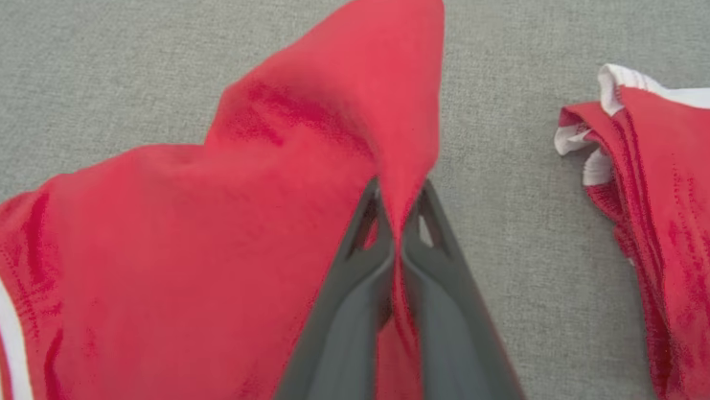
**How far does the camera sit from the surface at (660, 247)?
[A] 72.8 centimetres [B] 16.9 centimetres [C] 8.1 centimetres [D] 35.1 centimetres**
B

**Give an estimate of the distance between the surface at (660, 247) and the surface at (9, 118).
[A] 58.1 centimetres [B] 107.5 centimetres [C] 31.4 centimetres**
C

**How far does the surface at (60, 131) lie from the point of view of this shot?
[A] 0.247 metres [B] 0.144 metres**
A

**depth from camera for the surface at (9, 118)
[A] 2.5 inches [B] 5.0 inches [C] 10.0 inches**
C

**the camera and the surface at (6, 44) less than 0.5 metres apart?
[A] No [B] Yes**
B

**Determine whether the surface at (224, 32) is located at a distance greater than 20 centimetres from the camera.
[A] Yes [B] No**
A

